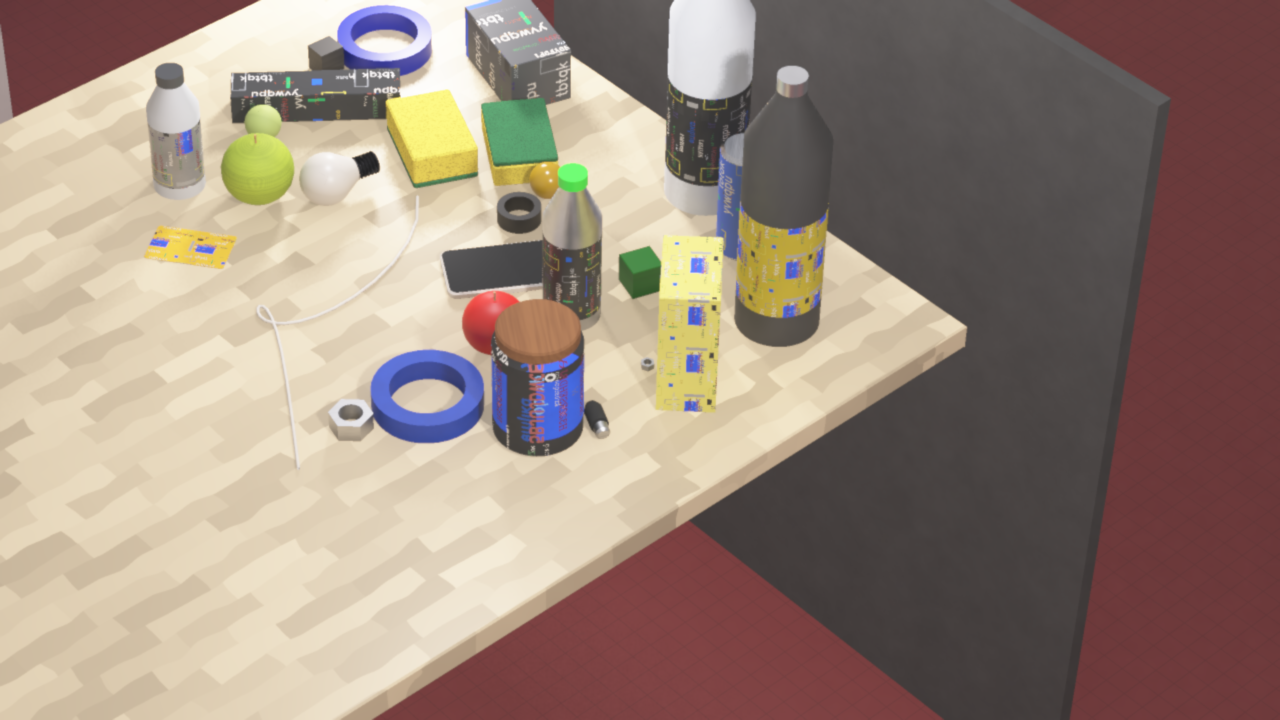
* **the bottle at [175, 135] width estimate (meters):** 0.05
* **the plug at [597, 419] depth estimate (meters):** 3.18
